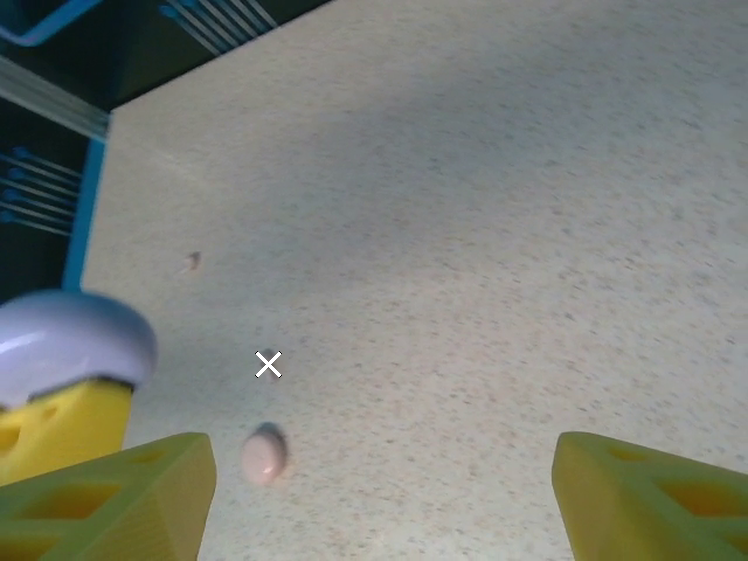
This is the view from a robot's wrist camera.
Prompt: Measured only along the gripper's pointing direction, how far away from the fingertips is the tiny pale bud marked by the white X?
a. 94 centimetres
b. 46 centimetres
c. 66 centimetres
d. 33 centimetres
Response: d.

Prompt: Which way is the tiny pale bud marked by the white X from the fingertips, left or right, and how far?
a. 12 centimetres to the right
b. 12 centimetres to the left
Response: b.

